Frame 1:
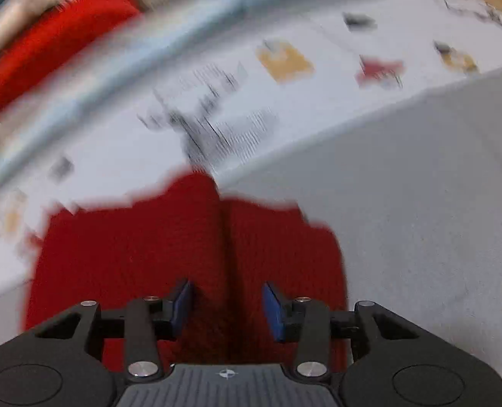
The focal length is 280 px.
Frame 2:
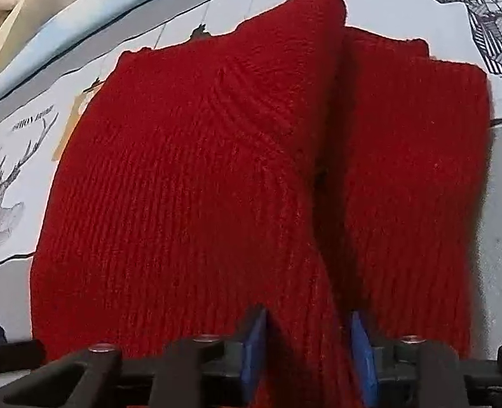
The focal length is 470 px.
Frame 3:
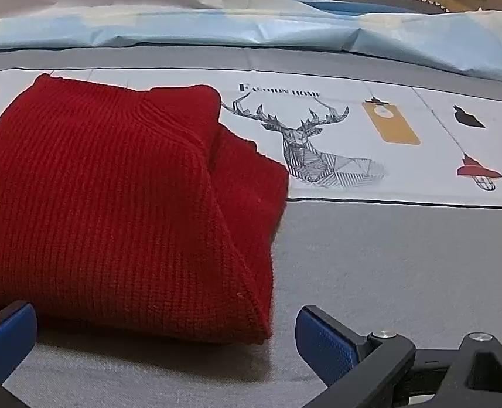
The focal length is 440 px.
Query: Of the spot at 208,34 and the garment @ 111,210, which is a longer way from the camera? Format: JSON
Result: {"answer": "spot at 208,34"}
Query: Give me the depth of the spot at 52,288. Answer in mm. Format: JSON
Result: {"answer_mm": 252}
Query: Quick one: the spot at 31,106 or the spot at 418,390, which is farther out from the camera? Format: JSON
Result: {"answer": "spot at 31,106"}
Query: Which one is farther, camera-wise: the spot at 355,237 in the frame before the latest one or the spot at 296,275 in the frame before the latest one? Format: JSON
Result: {"answer": "spot at 355,237 in the frame before the latest one"}
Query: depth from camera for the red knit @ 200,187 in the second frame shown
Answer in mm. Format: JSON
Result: {"answer_mm": 215}
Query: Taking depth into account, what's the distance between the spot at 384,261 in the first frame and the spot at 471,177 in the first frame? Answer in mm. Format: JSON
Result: {"answer_mm": 126}
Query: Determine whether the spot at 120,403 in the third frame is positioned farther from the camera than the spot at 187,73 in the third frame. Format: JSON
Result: {"answer": false}
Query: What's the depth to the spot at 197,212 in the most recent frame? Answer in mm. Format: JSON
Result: {"answer_mm": 288}
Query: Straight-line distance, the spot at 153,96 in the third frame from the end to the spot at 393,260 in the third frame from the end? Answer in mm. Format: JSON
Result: {"answer_mm": 478}
